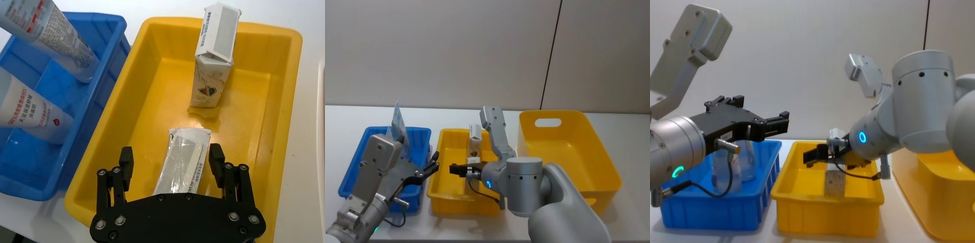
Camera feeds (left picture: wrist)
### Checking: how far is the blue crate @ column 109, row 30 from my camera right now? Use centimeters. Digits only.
28.0

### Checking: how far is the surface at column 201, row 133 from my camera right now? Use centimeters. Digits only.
15.4

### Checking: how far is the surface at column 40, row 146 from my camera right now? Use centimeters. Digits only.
30.0

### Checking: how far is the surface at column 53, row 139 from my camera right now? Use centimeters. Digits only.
26.4

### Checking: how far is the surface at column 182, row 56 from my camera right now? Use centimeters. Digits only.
28.7

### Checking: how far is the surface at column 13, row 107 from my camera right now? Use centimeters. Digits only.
19.9

